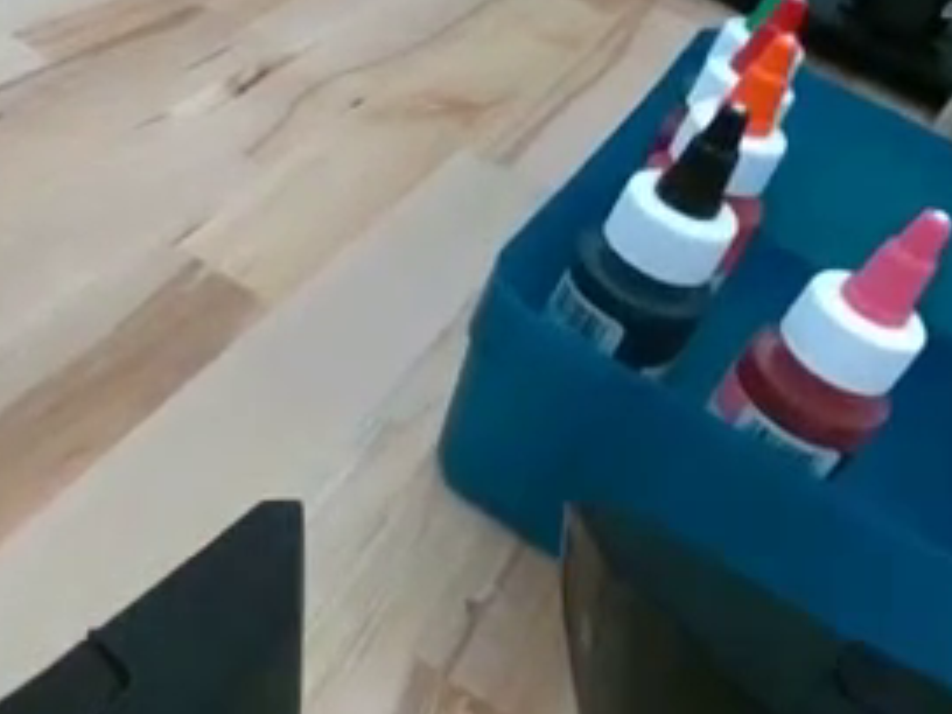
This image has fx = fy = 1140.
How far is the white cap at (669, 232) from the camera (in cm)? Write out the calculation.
True size ≈ 2.6 cm
Endpoints: (618, 205), (720, 259)
Size in pixels = √((720 − 618)² + (259 − 205)²) = 115 px
Distance = focal length × true size / size in pixels = 1140 × 2.6 / 115 = 25.8 cm
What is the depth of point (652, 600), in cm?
8.1
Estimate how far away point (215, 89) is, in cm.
43.8
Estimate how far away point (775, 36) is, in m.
0.31
